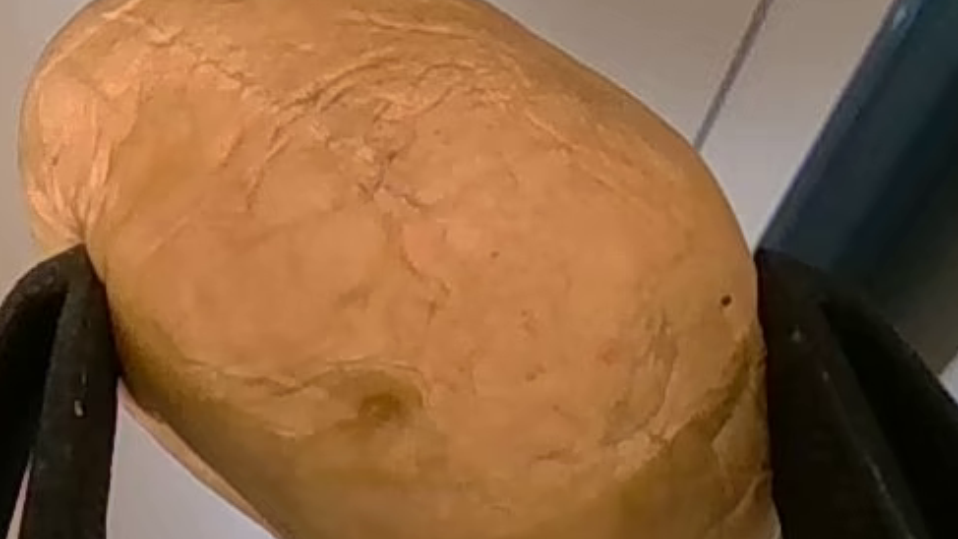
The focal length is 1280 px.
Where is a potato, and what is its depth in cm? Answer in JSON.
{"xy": [406, 305], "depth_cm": 10.2}
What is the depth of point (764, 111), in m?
0.24
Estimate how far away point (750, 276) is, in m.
0.11
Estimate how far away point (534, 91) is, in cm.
11.1
